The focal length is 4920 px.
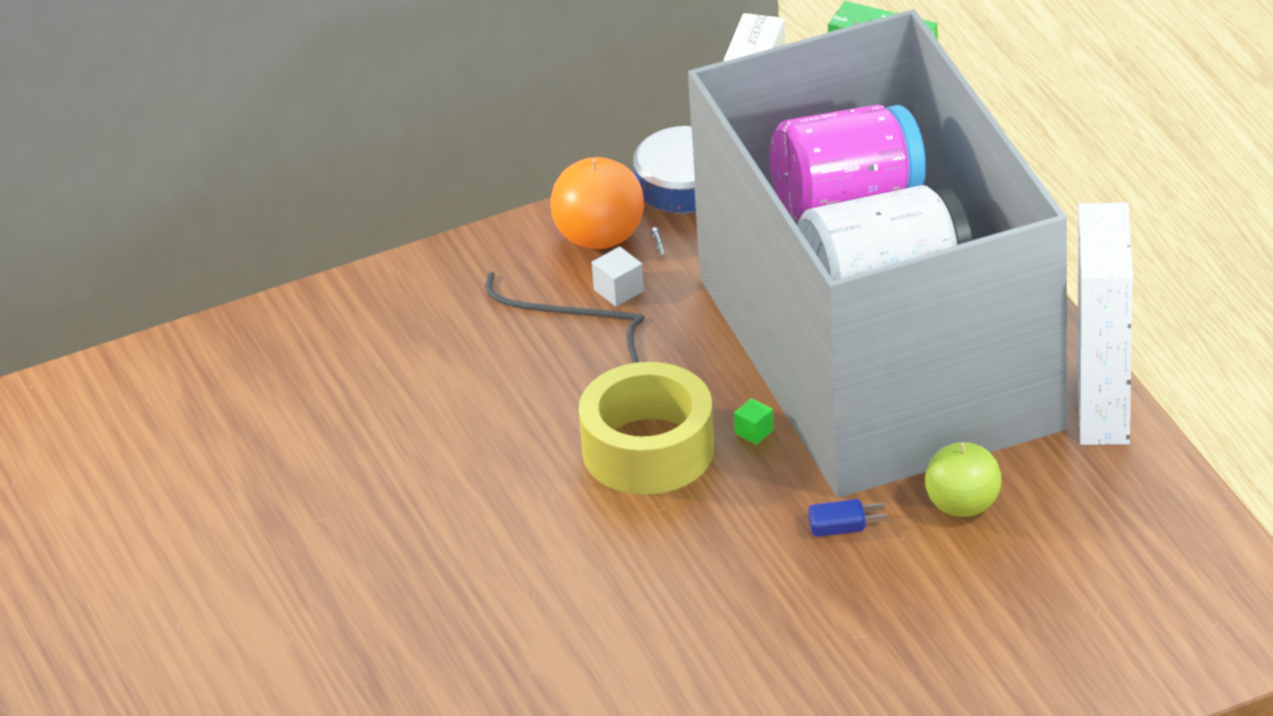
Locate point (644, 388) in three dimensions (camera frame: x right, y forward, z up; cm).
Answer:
(0.7, 398.4, -2.5)

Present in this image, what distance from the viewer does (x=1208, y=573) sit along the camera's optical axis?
3833 mm

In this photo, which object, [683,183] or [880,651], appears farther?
[683,183]

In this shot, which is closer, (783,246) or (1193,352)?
(783,246)

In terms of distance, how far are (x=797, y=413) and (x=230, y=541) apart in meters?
0.467

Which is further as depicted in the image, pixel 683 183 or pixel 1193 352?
pixel 1193 352

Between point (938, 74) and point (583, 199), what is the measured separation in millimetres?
328

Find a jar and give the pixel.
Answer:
(845, 157)

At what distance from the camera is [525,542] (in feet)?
12.800

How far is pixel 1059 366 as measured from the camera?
3923 mm

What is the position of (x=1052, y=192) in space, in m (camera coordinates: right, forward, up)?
(0.445, 5.261, 0.177)

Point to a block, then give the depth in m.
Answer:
(618,276), 4.099 m

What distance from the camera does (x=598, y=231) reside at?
4.134m

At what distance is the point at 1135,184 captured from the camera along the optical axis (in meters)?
5.264

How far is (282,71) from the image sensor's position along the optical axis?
14.303 feet

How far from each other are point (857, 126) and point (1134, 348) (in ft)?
3.797

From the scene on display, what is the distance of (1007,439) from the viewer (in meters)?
3.951

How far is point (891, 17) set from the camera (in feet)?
13.239

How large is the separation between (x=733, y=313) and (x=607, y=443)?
0.697ft
